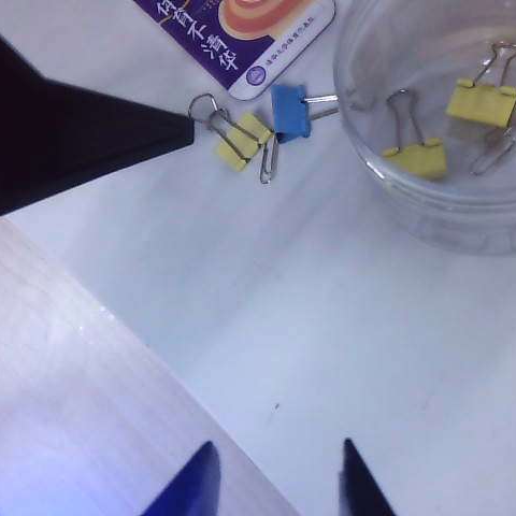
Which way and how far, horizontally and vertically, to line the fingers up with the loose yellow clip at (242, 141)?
left: 3.7 cm / up: 0.5 cm
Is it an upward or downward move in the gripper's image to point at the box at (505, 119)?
up
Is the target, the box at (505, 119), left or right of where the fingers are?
right
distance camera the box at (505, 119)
19.6 cm
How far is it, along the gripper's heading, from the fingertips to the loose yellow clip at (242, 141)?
17.0 cm
